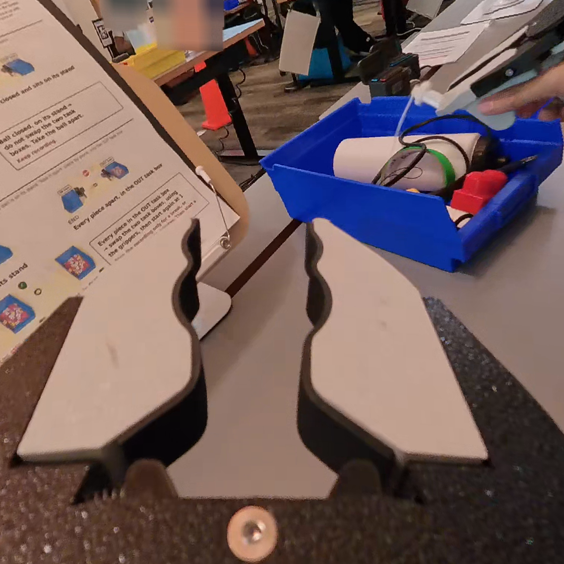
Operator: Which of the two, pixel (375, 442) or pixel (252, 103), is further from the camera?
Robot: pixel (252, 103)
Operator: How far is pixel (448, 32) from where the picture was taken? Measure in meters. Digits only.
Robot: 1.043
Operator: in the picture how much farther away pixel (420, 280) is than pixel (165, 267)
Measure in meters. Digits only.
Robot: 0.347
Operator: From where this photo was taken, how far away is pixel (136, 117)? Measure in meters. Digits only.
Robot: 0.404
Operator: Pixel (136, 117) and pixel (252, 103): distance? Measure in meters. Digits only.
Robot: 3.709
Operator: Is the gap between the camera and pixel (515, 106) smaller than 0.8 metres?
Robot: Yes.
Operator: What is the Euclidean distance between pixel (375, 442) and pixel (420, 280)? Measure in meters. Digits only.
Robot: 0.404
